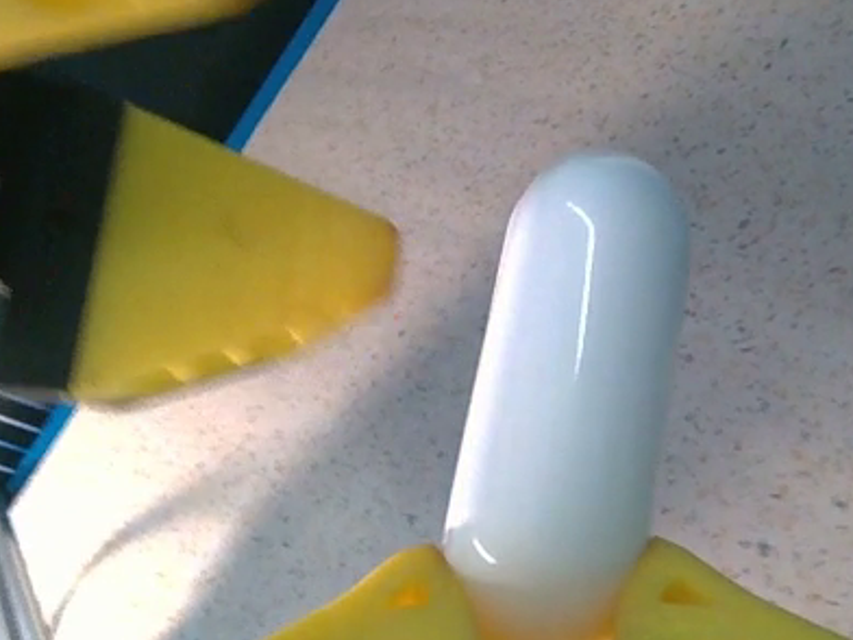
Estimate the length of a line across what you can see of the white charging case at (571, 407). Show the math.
Actual size ~ 2.0 cm
Endpoints: (473, 388), (663, 426)
Size in pixels = sqrt((663 - 473)**2 + (426 - 388)**2) = 194 px
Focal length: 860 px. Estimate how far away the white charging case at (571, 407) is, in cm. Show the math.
Depth = focal length * actual size / size in pixels = 860 * 2.0 / 194 = 8.9 cm
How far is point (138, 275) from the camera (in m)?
0.144
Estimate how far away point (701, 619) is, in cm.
7.5
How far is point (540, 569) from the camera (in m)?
0.080
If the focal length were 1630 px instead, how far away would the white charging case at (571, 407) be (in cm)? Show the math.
Depth = focal length * actual size / size in pixels = 1630 * 2.0 / 194 = 16.8 cm
